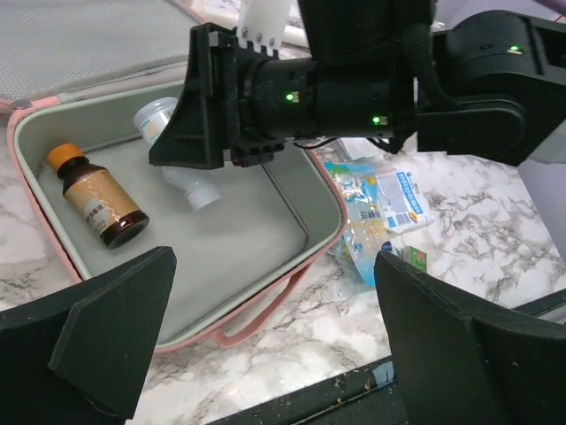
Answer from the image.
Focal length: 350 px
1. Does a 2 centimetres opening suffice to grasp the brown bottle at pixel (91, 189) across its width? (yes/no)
no
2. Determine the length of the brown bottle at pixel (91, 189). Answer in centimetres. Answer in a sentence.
Lengthwise, the brown bottle at pixel (91, 189) comes in at around 10.4 centimetres.
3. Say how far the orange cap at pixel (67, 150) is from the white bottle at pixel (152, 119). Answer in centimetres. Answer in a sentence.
The straight-line distance between the orange cap at pixel (67, 150) and the white bottle at pixel (152, 119) is 8.2 centimetres.
